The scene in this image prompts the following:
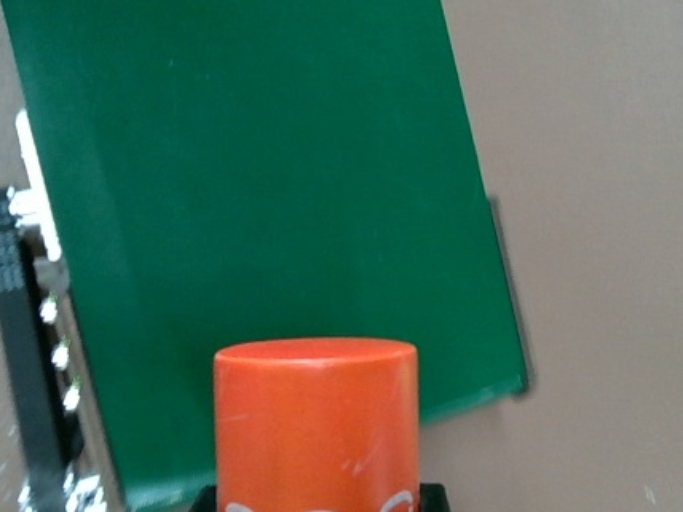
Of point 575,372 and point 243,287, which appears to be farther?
point 575,372

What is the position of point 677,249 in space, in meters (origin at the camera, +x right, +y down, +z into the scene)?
(0.194, -0.004, 0.350)

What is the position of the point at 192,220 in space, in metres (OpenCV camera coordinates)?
(-0.048, -0.011, 0.204)

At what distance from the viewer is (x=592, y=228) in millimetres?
334

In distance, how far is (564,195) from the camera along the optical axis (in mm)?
330

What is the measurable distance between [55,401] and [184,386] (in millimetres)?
41

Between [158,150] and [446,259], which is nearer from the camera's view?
[158,150]

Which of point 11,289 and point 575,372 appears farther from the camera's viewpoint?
point 575,372

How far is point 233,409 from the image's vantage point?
4.84 inches

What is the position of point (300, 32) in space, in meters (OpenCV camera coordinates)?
(-0.014, -0.078, 0.220)

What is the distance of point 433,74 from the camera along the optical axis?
0.232m

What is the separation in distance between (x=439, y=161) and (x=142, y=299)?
11.5 cm

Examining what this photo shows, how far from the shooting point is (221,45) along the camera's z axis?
0.696 ft

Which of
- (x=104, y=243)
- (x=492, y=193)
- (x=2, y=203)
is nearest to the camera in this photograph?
(x=104, y=243)

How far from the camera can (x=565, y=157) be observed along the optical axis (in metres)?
0.333

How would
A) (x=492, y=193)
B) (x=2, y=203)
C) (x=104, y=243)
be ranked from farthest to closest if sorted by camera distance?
1. (x=492, y=193)
2. (x=2, y=203)
3. (x=104, y=243)

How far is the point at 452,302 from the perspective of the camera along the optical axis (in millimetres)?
227

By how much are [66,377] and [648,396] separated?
0.295m

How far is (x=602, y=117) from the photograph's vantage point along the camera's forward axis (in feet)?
1.124

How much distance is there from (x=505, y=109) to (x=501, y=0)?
5.9cm

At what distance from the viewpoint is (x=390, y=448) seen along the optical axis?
0.401 ft

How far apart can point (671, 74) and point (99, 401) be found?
1.156 feet

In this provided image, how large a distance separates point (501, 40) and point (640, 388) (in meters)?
0.204
